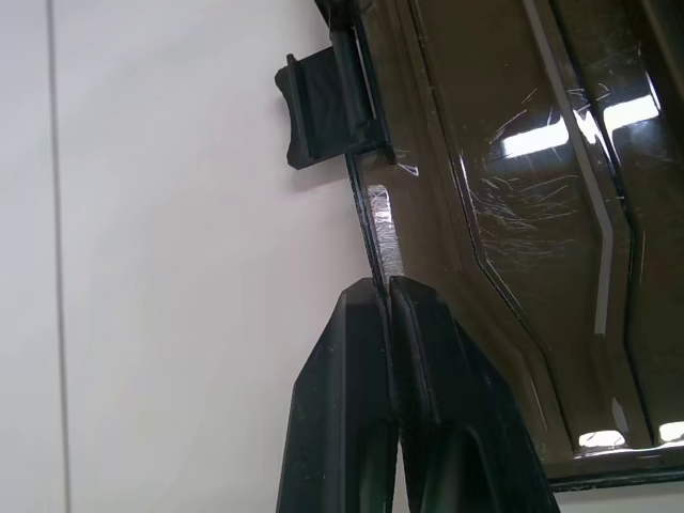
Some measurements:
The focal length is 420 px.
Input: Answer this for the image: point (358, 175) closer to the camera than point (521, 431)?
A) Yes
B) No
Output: B) No
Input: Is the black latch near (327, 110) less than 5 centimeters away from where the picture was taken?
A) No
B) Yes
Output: A) No
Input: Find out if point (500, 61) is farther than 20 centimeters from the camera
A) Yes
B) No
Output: B) No
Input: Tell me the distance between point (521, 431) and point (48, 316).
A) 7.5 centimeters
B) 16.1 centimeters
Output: B) 16.1 centimeters
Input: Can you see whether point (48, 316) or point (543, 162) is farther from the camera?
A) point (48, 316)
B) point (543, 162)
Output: A) point (48, 316)
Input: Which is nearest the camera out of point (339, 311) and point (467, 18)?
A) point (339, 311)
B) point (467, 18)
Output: A) point (339, 311)
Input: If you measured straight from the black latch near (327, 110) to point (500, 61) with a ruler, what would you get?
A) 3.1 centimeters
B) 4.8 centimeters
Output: B) 4.8 centimeters
